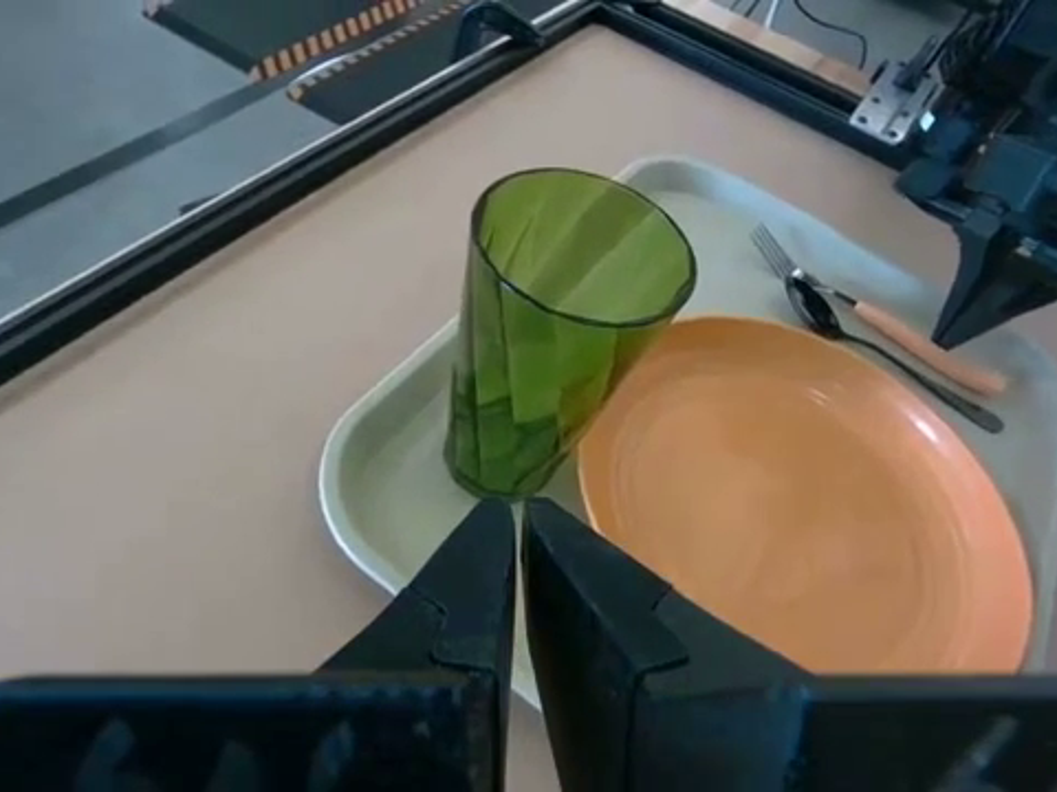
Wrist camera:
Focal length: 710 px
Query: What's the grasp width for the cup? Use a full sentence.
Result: The cup is roughly 8.0 centimetres across.
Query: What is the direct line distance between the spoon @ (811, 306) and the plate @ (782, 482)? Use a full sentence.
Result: The real-world distance between the spoon @ (811, 306) and the plate @ (782, 482) is approximately 20.8 centimetres.
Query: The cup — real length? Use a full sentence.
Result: The actual length of the cup is close to 14.6 centimetres.
